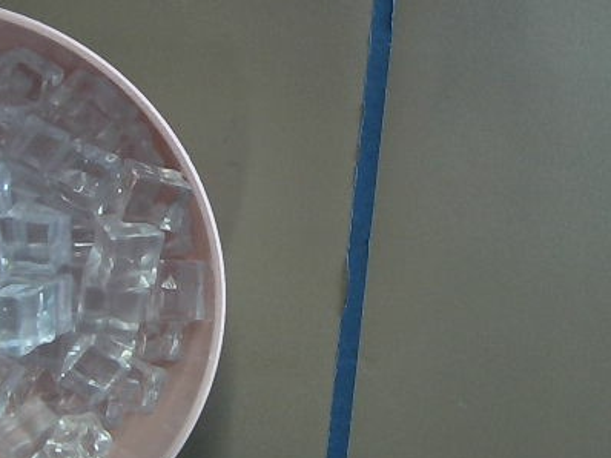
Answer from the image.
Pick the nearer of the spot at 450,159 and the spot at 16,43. the spot at 16,43
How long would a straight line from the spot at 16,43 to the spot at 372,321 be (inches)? roughly 7.9in
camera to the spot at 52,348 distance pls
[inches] roughly 11.4in
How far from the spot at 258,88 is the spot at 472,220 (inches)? roughly 4.6in
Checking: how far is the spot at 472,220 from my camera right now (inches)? roughly 13.2in
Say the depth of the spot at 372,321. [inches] roughly 13.5in
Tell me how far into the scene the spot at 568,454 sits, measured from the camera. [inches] roughly 14.0in
